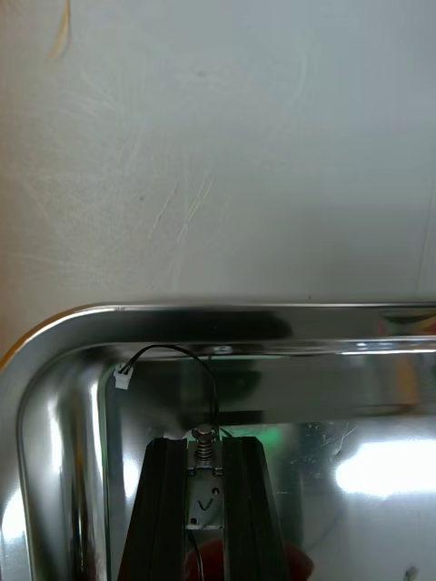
What's the distance from my viewpoint to the spot at [56, 375]? (Unit: cm) 11 cm
Tell me if the spot at [48, 38] is farther away than the spot at [131, 490]. no
What's the depth of the spot at [371, 526] in this frame? (Unit: cm) 16 cm
How far from the spot at [48, 38] is the spot at [286, 142]? (Unit: cm) 8 cm
Figure out whether the spot at [286, 142] or the spot at [416, 379] is nearer the camera. the spot at [286, 142]
Distance of the spot at [206, 415] from the lens? (Unit: cm) 14 cm
I'm wondering how far the spot at [206, 415] is from the spot at [371, 526]. (Unit: cm) 10 cm
